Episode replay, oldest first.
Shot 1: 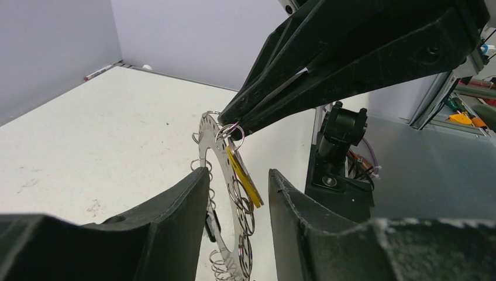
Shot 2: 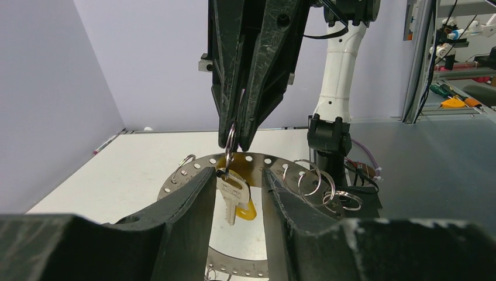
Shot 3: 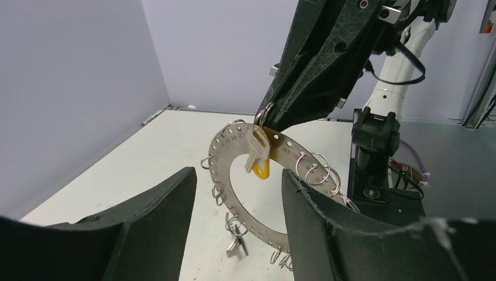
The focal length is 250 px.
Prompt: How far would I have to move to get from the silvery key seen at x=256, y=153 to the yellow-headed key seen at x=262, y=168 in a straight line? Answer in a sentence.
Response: The distance from the silvery key seen at x=256, y=153 to the yellow-headed key seen at x=262, y=168 is 13 mm.

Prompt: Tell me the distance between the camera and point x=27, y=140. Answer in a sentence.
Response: The distance between the camera and point x=27, y=140 comes out to 618 mm.

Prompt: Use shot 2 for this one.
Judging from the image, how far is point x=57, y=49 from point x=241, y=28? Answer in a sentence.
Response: The segment joining point x=57, y=49 and point x=241, y=28 has a length of 854 mm.

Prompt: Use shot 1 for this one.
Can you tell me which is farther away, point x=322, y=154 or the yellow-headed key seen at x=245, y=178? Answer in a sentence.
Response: Of point x=322, y=154 and the yellow-headed key seen at x=245, y=178, the one with the larger depth is point x=322, y=154.

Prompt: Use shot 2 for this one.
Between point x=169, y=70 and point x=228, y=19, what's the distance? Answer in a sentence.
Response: Point x=228, y=19 lies at a distance from point x=169, y=70 of about 787 mm.

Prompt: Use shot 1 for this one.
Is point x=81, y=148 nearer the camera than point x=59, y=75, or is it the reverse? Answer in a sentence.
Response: From the camera's viewpoint, the closer of point x=81, y=148 and point x=59, y=75 is point x=81, y=148.

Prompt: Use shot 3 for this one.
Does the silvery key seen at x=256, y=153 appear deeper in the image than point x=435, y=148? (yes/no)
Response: no

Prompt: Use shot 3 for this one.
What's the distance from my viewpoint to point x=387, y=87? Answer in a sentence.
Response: Measured from the camera, point x=387, y=87 is 475 mm away.

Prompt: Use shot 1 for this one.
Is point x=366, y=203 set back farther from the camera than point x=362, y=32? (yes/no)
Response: yes

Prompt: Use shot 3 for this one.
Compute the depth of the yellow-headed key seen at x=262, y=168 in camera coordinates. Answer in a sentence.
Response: Along the camera's viewing axis, the yellow-headed key seen at x=262, y=168 is 192 mm out.

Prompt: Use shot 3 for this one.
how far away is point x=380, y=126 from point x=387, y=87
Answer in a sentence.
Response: The 3D distance between point x=387, y=87 and point x=380, y=126 comes to 76 mm.

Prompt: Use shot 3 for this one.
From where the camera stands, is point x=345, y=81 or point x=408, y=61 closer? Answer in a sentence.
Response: The nearer to the camera, of point x=345, y=81 and point x=408, y=61, is point x=345, y=81.

